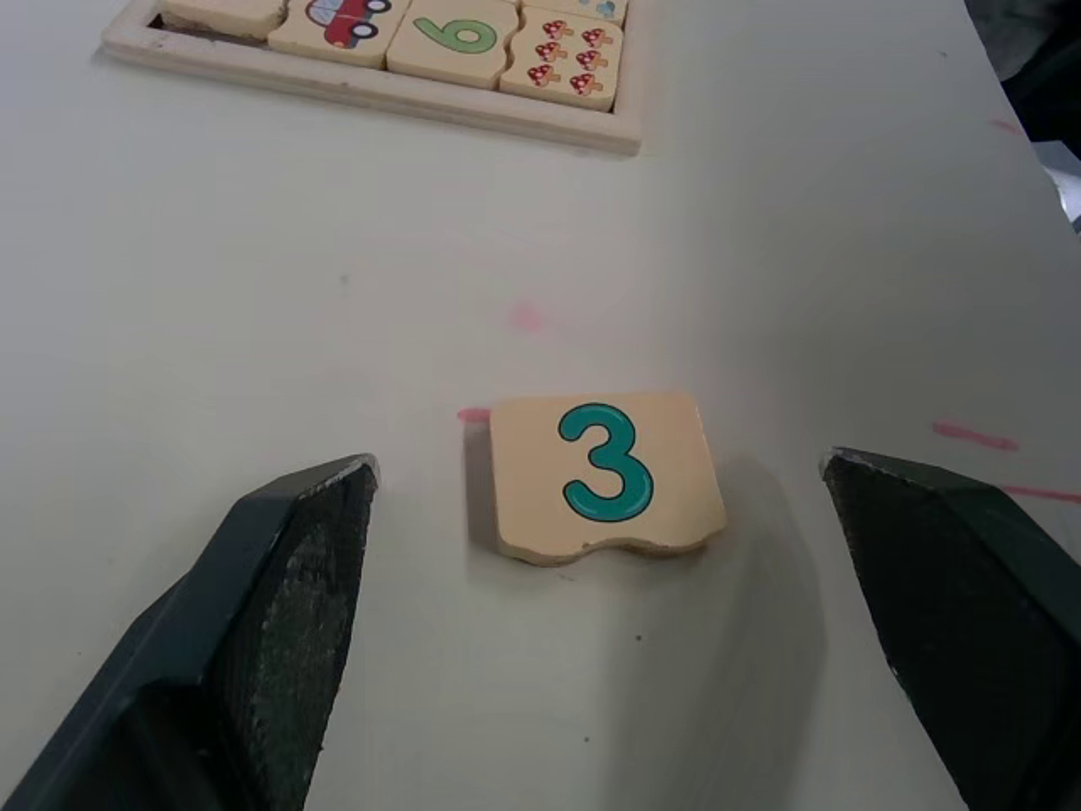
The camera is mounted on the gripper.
What is the camera-relative position of the tile, in inches, with the axes x right, y down, z forward?
0.4, 0.4, 4.2
